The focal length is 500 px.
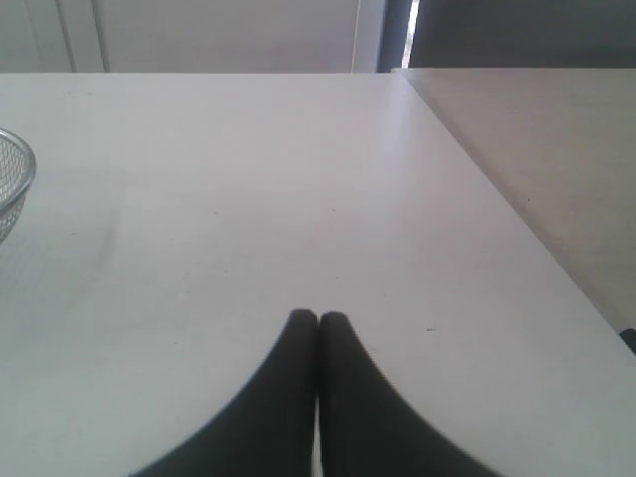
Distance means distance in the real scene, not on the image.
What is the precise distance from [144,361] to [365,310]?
0.462 feet

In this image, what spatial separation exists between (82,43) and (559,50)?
990mm

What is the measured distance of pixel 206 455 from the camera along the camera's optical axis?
0.229ft

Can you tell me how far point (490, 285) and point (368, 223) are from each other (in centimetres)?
10.8

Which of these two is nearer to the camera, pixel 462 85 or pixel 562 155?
pixel 562 155

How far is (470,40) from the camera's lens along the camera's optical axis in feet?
3.411

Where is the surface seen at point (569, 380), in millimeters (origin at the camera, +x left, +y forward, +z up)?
(-146, 296, -82)

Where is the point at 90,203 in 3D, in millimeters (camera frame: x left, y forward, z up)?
(193, 423, 30)

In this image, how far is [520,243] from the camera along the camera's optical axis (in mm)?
399

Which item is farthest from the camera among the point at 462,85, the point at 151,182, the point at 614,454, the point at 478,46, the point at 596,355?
the point at 478,46

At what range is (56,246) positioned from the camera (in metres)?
0.376

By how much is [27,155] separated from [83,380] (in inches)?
6.57

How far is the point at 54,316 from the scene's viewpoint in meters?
0.322

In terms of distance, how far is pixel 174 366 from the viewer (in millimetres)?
295

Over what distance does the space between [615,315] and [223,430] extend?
0.356 metres

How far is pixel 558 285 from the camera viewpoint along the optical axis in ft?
1.182

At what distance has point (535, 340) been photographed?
0.319 m

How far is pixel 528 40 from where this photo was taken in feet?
3.448

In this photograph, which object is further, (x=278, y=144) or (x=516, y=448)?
(x=278, y=144)

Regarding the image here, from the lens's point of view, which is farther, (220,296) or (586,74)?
(586,74)

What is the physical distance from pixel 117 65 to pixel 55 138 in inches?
22.22

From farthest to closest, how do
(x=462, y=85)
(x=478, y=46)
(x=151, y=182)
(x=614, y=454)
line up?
1. (x=478, y=46)
2. (x=462, y=85)
3. (x=151, y=182)
4. (x=614, y=454)

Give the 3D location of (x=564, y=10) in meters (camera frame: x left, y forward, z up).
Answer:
(-0.512, 1.022, 0.474)
